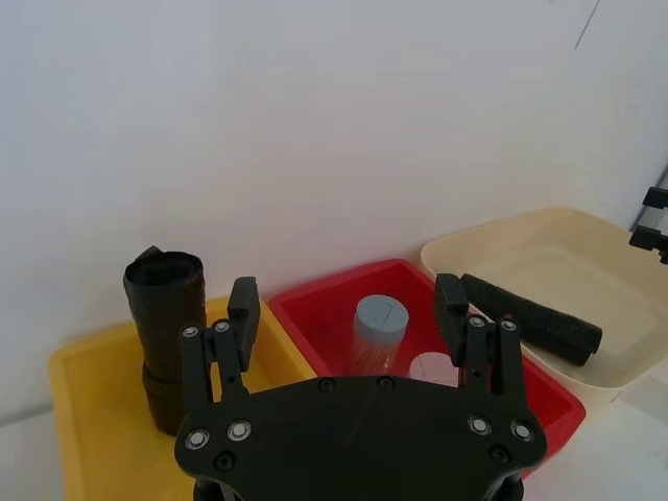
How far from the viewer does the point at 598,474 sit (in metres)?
0.40

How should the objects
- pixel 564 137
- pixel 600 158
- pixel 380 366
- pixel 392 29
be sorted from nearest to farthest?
pixel 392 29 < pixel 380 366 < pixel 564 137 < pixel 600 158

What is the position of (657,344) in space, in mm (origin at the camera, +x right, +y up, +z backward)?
(443, -128, -556)

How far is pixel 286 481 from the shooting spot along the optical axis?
0.09 metres

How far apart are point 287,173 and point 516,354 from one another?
26.2 centimetres

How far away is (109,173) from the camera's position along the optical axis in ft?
0.94

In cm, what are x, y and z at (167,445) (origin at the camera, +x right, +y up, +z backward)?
(-14.0, -16.3, -34.3)

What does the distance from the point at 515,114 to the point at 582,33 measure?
11.5 centimetres

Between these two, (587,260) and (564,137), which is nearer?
(564,137)

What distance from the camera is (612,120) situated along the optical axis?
2.023 feet

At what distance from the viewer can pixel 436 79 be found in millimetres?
398

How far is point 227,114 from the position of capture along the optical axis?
0.30 meters

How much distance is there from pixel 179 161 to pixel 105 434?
23.3 centimetres

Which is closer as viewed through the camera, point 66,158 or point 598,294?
point 66,158

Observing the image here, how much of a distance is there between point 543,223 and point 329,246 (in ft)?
1.43

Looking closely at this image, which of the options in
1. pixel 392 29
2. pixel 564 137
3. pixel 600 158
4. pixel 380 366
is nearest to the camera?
pixel 392 29

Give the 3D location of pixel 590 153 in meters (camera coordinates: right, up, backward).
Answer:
(0.403, 0.153, -0.638)

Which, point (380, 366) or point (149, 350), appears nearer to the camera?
point (149, 350)

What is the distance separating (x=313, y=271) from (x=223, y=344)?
1.000 feet

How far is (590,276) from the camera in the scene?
2.233 feet

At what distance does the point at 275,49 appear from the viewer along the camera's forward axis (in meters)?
0.30

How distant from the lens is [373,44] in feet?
1.12

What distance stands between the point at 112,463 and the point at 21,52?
11.54 inches
